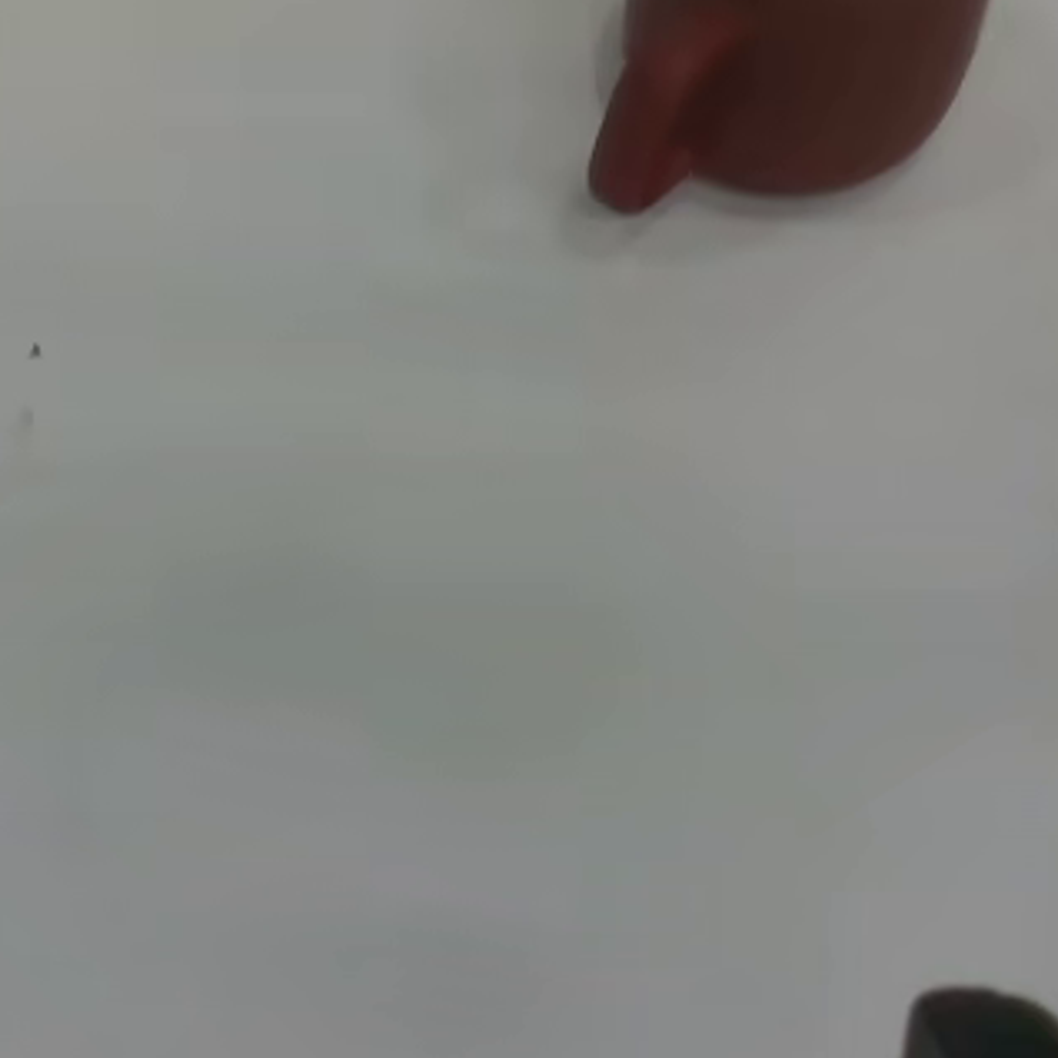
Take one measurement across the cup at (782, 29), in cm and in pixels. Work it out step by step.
Actual size ≈ 9.0 cm
Edge pixels: (623, 29), (979, 29)
Size in the image = 979 - 623 = 356 px
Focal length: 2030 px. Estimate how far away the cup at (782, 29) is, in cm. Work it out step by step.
Depth = focal length · actual size / size in the image = 2030 · 9.0 / 356 = 51.3 cm
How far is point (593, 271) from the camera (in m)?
0.551
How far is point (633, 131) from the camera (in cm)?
52.1
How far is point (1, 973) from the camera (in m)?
0.475
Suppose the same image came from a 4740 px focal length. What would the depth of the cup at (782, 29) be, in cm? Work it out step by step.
Depth = focal length · actual size / size in the image = 4740 · 9.0 / 356 = 119.8 cm
